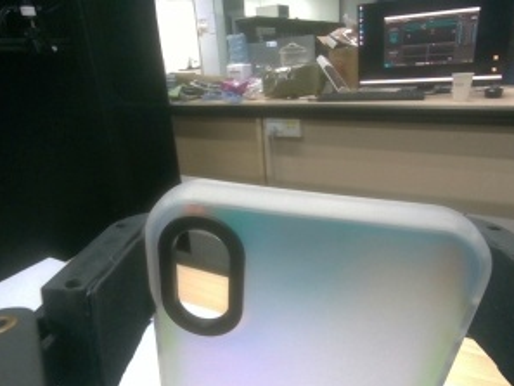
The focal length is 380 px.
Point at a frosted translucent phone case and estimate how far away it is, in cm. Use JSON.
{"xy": [334, 341], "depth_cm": 8.6}
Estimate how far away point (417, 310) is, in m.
0.08
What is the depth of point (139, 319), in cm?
8.6
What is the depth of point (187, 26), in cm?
293.1
